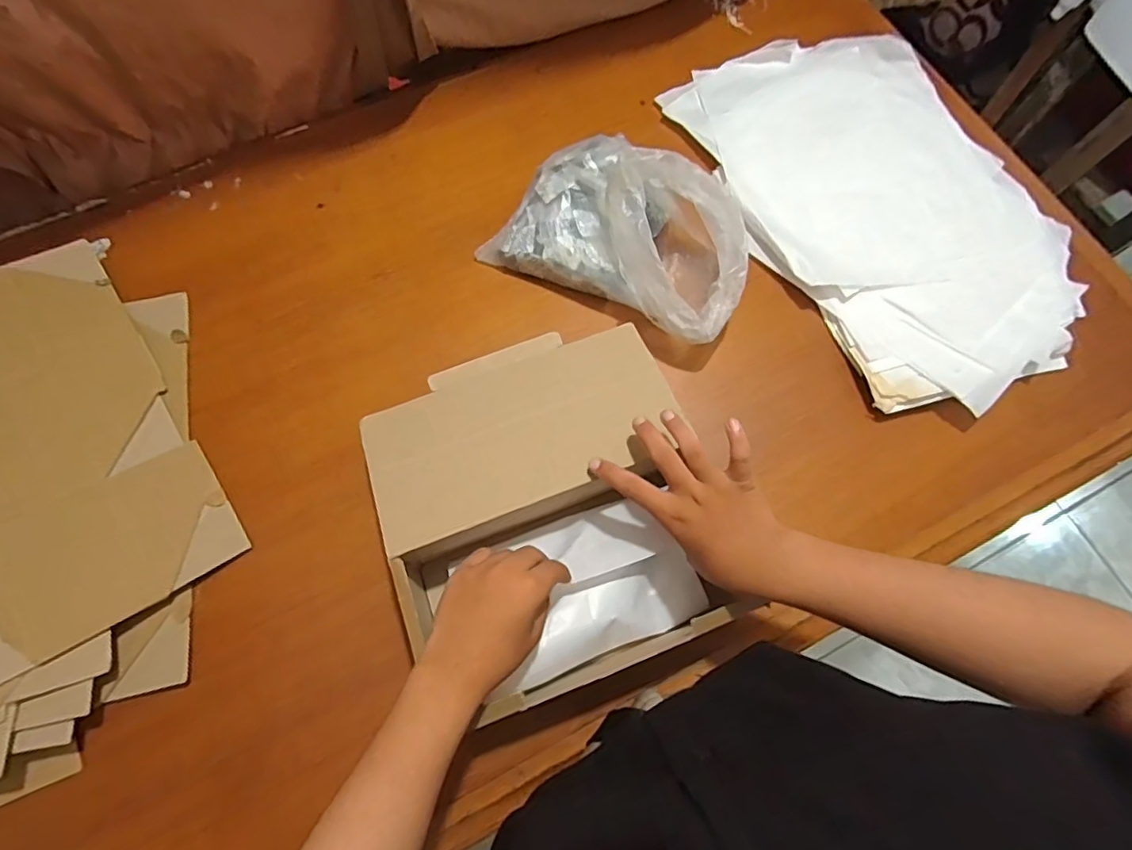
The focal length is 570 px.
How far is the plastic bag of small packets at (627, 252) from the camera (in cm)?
59.0
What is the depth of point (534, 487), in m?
0.447
